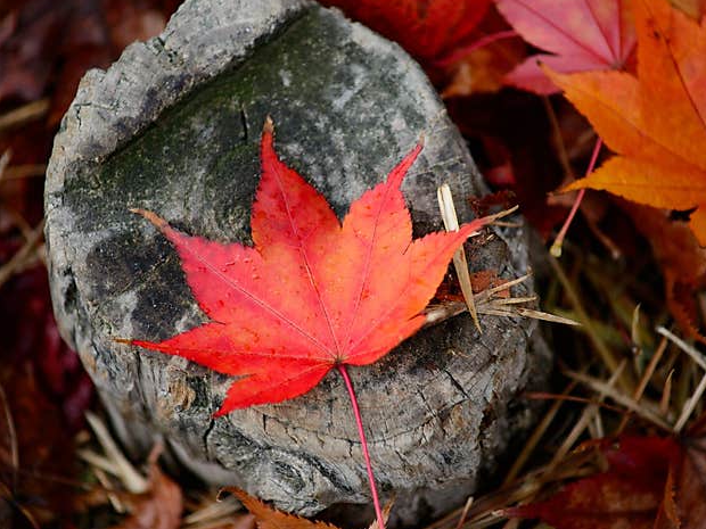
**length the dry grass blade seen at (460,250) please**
About 32 millimetres.

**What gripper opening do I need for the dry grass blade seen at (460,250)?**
About 2 millimetres.

